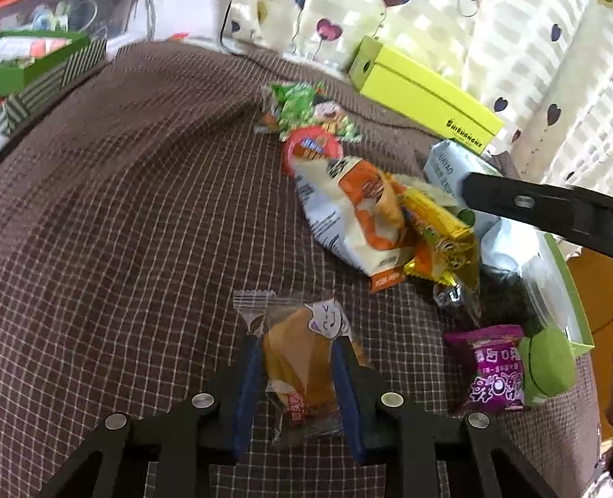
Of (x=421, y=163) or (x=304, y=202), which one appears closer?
(x=304, y=202)

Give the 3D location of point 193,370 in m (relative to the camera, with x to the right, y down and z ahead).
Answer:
(-0.051, 0.054, 0.116)

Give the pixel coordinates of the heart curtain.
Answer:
(462, 8)

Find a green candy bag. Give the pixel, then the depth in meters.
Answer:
(300,103), 0.222 meters

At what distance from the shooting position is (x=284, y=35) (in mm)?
444

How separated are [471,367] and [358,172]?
0.14m

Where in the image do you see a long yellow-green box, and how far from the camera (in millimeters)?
(429, 93), 406 millimeters

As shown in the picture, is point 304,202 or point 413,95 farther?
point 413,95

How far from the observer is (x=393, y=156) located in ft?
1.03

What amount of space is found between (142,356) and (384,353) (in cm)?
13.0

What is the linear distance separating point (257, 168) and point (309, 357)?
0.15 meters

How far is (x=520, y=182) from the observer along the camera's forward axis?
10.7 cm

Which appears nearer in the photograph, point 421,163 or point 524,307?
point 524,307

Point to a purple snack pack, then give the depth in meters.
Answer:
(492, 365), 0.146 meters

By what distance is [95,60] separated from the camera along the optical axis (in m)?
0.26

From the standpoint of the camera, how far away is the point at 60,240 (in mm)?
120

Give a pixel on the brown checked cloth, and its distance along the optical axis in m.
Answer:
(105, 246), 0.130 m

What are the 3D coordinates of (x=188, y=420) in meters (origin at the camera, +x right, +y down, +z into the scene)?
(-0.031, 0.045, 0.062)

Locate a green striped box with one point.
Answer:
[20, 64]

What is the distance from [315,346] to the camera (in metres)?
0.13

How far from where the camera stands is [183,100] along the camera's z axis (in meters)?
0.24

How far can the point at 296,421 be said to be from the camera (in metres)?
0.11

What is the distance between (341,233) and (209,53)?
1.077 ft
